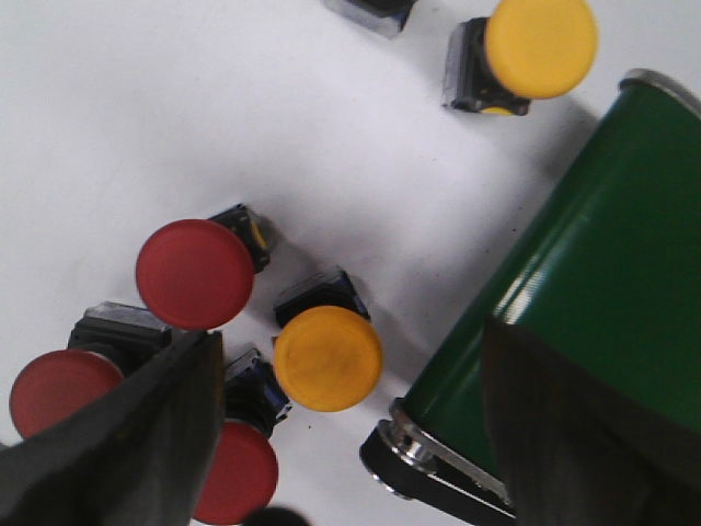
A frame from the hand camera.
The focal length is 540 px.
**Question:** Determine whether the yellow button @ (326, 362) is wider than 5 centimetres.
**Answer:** No.

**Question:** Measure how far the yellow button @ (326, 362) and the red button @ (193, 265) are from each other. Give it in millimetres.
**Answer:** 56 millimetres.

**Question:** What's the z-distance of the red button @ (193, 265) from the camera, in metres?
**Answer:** 0.178 metres.

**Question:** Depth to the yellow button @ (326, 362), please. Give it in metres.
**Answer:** 0.186 metres.

